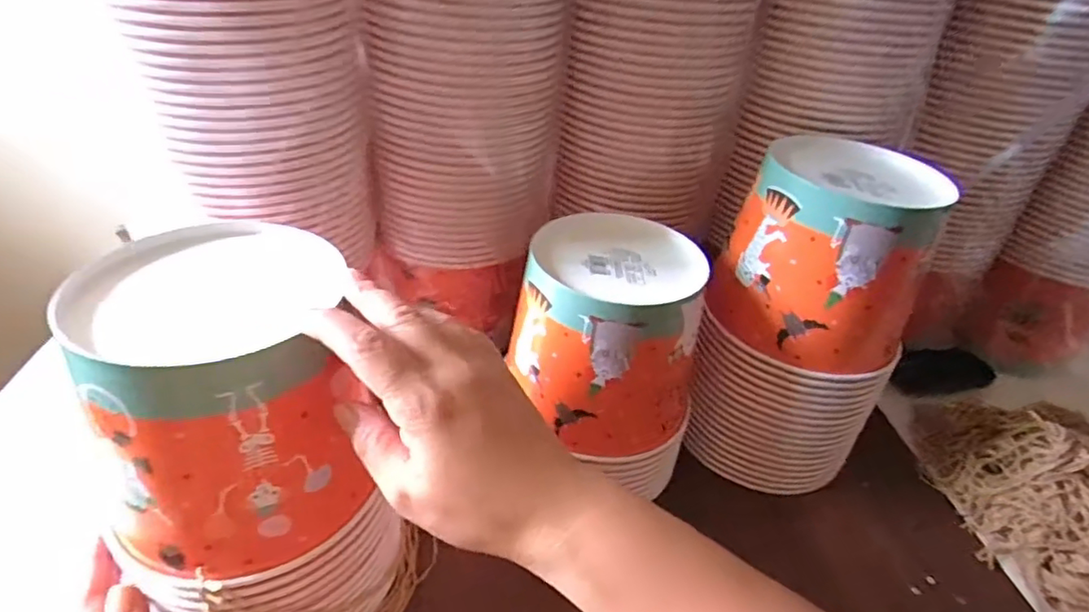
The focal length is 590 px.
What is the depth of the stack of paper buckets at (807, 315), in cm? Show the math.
Edges: (869, 143), (742, 486)
Physical span ≈ 30.1 cm
Span in pixels = √((869 − 742)² + (486 − 143)²) = 366 px
Depth = focal length × physical span / span in pixels = 590 × 30.1 / 366 = 48.5 cm
